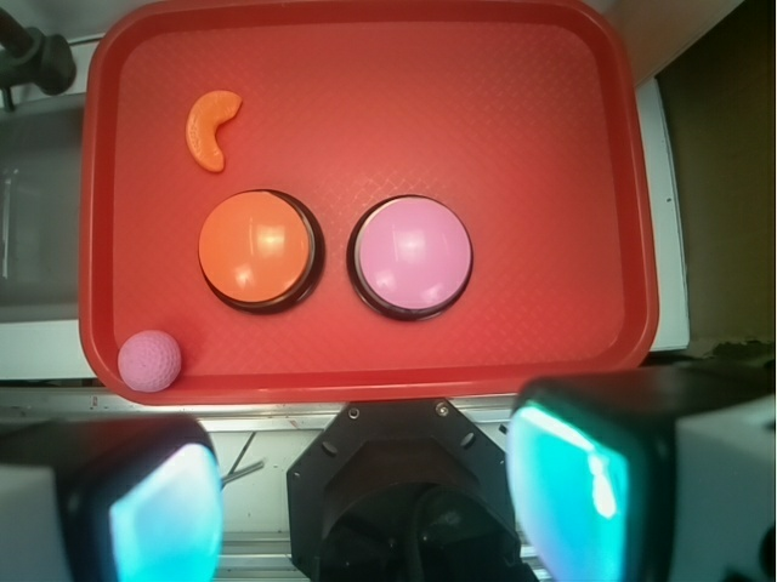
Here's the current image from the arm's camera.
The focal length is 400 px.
depth at the red tray: 29.8 cm
the small pink dimpled ball_width: 3.9 cm
width across the pink button seen at <412, 256>: 8.0 cm
the small pink dimpled ball seen at <148, 359> to the orange dome button seen at <256, 249> dist: 9.8 cm
true distance the red tray seen at <364, 72> to the pink button seen at <412, 256>: 15.5 cm
the small pink dimpled ball z-depth: 24.9 cm
